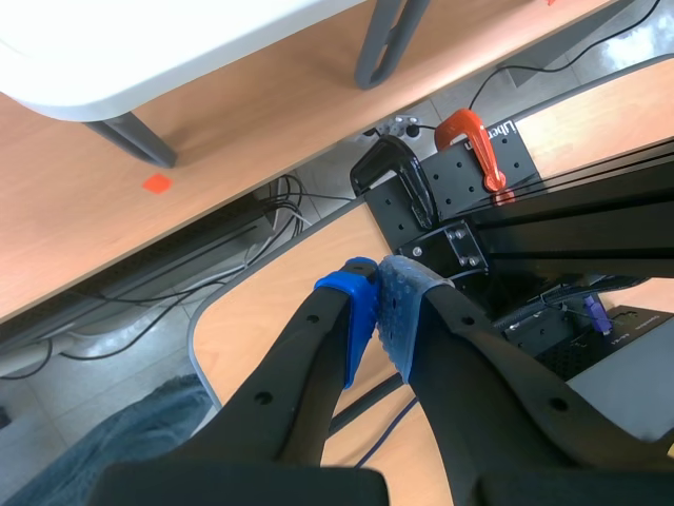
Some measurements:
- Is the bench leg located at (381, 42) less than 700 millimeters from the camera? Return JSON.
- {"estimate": true}
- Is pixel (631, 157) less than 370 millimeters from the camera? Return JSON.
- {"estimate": true}
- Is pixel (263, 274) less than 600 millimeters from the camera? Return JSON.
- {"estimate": true}
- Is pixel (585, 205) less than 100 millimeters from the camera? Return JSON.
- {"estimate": false}
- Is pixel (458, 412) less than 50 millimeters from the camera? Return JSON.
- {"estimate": false}
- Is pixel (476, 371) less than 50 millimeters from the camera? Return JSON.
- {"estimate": false}
